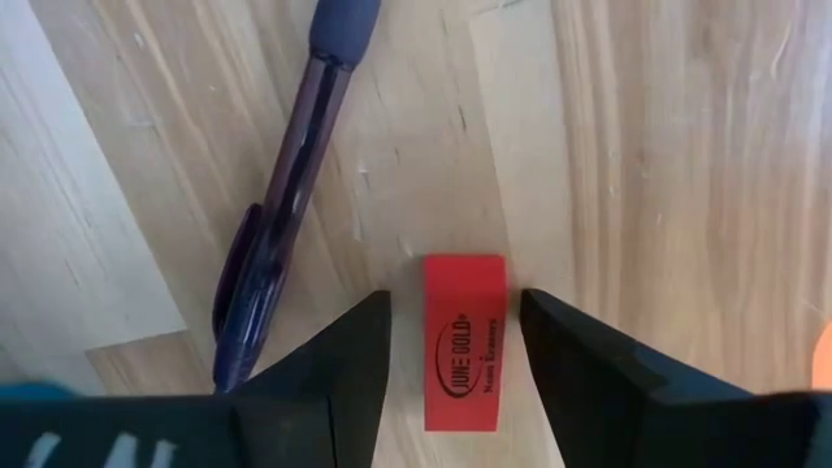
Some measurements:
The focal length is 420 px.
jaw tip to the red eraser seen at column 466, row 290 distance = 12 mm.
